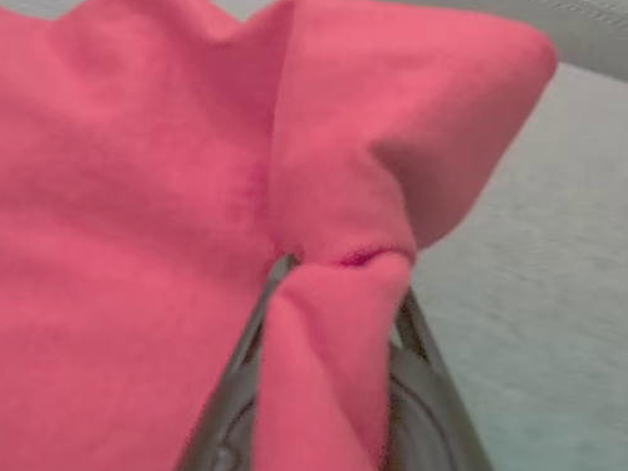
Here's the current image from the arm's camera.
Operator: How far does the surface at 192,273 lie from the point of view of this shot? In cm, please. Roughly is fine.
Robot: 10 cm
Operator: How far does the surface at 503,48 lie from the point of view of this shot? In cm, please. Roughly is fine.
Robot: 10 cm
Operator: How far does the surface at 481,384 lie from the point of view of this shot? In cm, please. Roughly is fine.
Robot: 15 cm
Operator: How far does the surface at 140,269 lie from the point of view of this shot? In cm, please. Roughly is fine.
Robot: 10 cm
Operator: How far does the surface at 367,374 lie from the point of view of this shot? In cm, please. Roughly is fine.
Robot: 8 cm
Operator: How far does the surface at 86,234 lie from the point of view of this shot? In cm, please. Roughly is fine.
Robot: 10 cm
